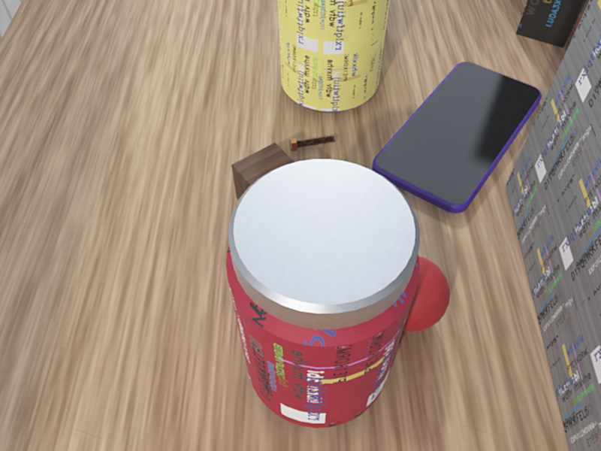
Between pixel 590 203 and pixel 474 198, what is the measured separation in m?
0.105

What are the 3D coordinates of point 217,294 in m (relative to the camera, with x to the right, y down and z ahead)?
(-0.047, 0.039, 0.302)

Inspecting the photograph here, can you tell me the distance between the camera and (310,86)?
37.4 cm

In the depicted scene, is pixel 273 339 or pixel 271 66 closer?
pixel 273 339

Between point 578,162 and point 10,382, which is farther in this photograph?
point 10,382

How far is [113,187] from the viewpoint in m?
0.351

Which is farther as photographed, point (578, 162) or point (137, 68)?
point (137, 68)

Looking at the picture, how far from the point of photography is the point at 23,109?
1.305 ft

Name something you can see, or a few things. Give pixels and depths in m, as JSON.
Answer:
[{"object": "jar", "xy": [321, 286], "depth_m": 0.170}, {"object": "bolt", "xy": [309, 142], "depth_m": 0.368}]

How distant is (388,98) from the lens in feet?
1.323

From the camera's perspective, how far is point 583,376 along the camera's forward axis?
0.239 m

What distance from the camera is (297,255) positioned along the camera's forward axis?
0.582ft

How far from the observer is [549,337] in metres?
0.275

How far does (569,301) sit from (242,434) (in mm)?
169

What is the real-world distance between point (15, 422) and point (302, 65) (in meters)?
0.268

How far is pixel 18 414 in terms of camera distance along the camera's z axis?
0.860 feet

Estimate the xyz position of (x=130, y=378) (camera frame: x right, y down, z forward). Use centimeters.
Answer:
(-8.7, 7.8, 27.3)

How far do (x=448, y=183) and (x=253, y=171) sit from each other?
0.125 m
